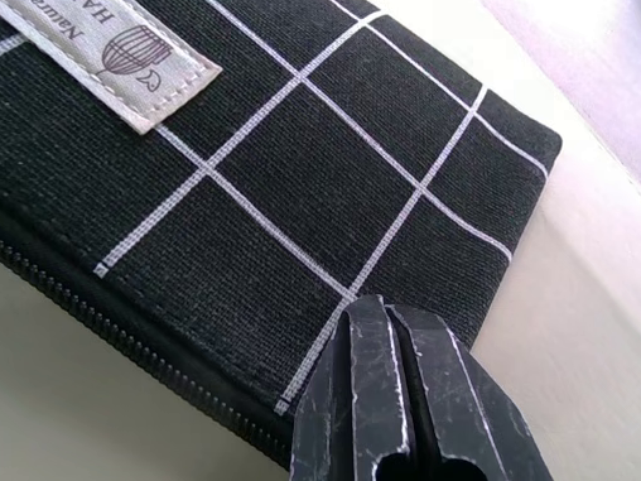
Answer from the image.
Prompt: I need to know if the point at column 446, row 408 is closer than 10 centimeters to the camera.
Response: yep

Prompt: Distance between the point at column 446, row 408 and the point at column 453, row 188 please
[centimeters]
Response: about 7.8 centimeters

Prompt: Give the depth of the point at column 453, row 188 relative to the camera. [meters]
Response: about 0.129 meters

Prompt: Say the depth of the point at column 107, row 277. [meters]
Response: about 0.085 meters

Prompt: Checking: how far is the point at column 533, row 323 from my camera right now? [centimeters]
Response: about 13.4 centimeters

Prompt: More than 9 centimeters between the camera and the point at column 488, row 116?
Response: yep

